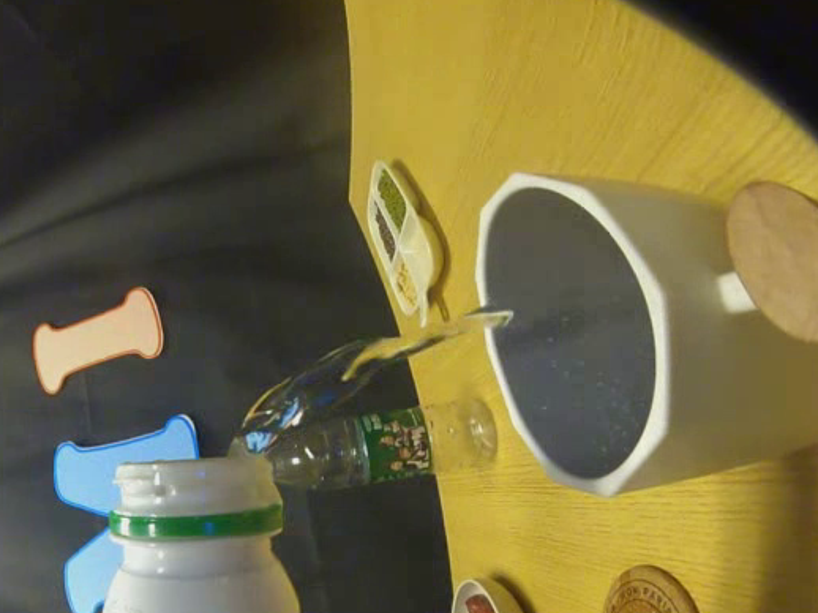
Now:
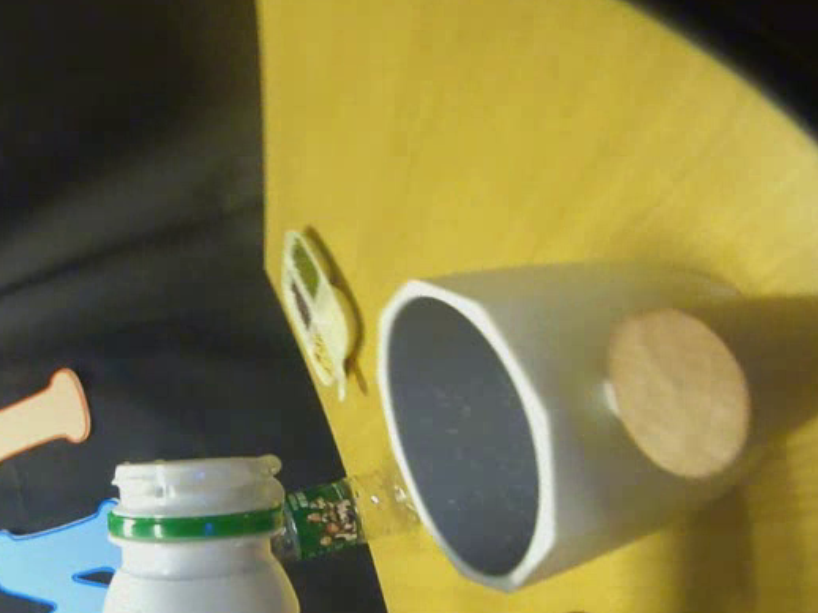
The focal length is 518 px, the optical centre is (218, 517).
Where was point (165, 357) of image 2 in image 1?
[244, 280]
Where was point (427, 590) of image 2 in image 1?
[492, 531]
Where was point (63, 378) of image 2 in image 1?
[138, 296]
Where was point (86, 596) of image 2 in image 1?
hidden
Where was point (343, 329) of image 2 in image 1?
[428, 258]
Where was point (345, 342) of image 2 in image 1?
[430, 271]
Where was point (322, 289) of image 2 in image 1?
[408, 219]
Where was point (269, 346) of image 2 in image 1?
[349, 276]
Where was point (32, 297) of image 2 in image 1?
[109, 217]
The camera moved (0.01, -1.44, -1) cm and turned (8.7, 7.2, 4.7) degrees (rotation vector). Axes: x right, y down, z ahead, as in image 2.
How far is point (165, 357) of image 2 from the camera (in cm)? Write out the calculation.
In image 1: (244, 280)
Lens distortion: too large to triangulate
Estimated depth ~ 89.1 cm
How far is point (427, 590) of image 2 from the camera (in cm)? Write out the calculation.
In image 1: (492, 531)
Lens distortion: too large to triangulate
Estimated depth ~ 43.9 cm
